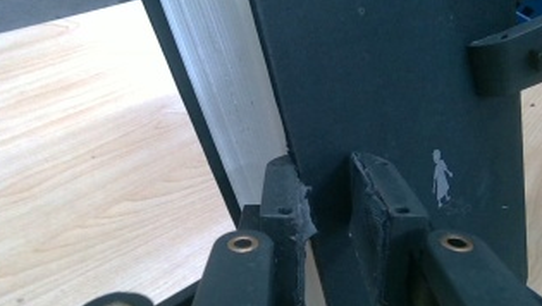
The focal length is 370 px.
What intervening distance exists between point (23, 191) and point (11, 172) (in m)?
0.020

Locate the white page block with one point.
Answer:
[217,69]

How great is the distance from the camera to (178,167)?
0.301 m

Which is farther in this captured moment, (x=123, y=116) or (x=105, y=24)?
(x=105, y=24)

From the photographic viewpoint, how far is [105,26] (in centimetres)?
40.4

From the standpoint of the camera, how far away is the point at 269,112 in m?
0.102

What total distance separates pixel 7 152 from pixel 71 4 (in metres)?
1.366

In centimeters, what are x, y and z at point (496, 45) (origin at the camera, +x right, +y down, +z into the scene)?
(8.2, -3.9, 13.2)

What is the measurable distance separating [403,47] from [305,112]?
45 millimetres

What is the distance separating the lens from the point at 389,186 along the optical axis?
0.082m

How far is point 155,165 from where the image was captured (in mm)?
299

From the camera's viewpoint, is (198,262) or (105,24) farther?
(105,24)

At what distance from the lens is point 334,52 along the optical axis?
3.99 inches

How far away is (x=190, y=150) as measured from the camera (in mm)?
314

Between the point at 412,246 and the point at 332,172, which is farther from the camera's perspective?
the point at 332,172

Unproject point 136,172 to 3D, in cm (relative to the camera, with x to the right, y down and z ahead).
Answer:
(-10.3, 1.5, 29.2)

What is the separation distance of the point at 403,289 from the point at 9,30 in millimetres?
1561

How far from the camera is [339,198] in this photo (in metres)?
0.108
